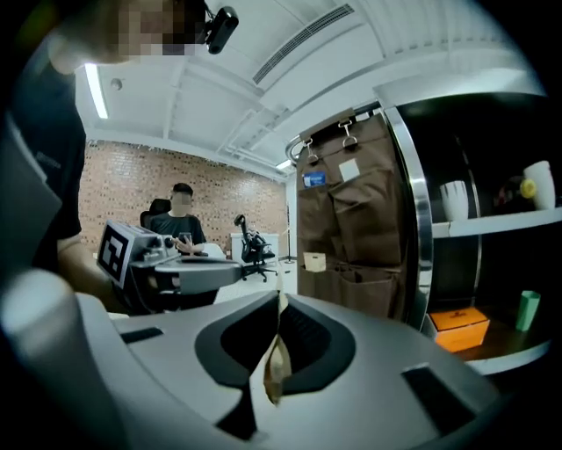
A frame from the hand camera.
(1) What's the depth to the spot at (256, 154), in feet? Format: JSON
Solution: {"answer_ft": 9.6}
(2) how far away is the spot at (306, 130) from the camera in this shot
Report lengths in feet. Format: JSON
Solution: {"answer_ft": 1.0}
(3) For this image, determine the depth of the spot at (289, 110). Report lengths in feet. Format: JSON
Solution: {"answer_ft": 5.8}
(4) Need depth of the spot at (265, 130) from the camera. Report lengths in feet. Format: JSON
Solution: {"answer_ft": 7.2}
